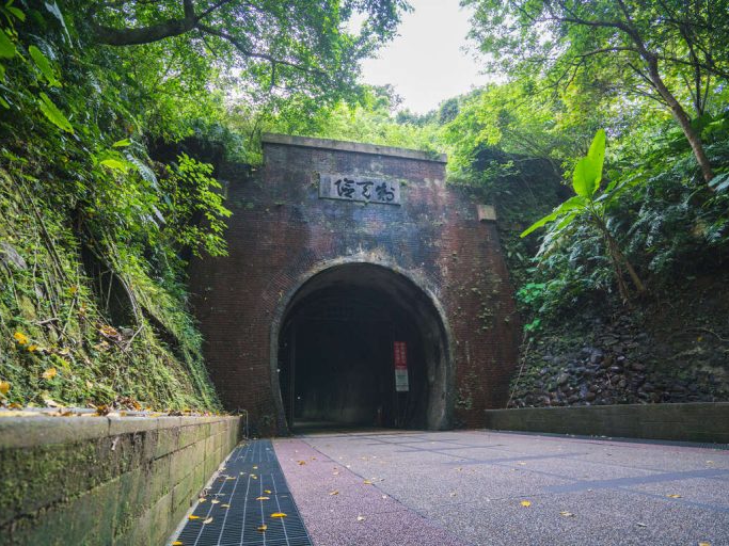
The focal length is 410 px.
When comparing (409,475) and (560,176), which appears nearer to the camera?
(409,475)

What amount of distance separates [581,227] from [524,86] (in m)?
2.91

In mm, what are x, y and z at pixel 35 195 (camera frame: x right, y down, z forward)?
(-2168, -510, 2648)

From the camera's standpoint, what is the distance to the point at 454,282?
9943mm

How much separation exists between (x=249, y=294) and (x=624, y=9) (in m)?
8.10

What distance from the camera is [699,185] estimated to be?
6.32 meters

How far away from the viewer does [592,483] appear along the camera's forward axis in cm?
283

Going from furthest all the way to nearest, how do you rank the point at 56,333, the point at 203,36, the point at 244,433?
the point at 244,433 > the point at 203,36 > the point at 56,333

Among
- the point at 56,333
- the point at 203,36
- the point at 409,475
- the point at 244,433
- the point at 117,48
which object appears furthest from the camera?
the point at 244,433

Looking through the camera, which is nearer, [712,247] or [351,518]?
[351,518]

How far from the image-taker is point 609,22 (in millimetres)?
6238

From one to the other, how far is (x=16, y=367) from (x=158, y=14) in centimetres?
608

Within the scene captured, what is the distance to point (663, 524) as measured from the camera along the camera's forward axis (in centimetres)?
192

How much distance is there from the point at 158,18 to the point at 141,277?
410 centimetres

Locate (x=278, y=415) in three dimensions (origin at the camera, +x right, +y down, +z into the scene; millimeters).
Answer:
(-1741, 2858, 8174)

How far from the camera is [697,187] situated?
247 inches

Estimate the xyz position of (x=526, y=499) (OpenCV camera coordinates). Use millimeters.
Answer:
(958, 1342, 2445)

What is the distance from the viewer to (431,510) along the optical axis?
2275mm

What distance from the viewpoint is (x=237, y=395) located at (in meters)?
8.01

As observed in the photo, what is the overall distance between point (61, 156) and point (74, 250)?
0.69 m

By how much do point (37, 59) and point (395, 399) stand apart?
11.1 metres

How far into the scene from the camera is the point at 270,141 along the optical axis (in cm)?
969

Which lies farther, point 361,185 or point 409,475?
point 361,185
